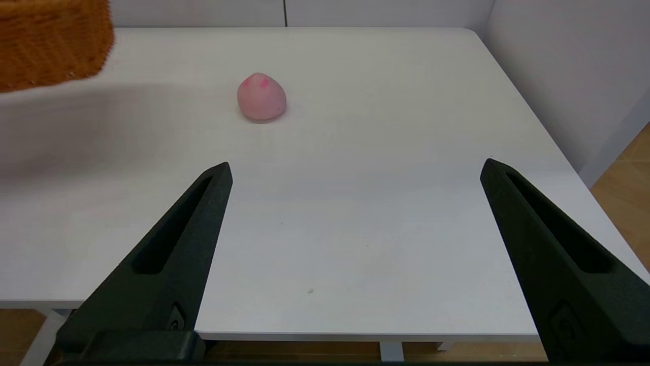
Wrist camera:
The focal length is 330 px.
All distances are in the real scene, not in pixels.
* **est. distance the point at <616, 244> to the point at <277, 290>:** 31.0 centimetres.
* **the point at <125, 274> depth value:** 7.3 centimetres.
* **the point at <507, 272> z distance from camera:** 27.8 centimetres.
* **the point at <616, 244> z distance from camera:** 29.8 centimetres.
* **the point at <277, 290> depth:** 27.0 centimetres.
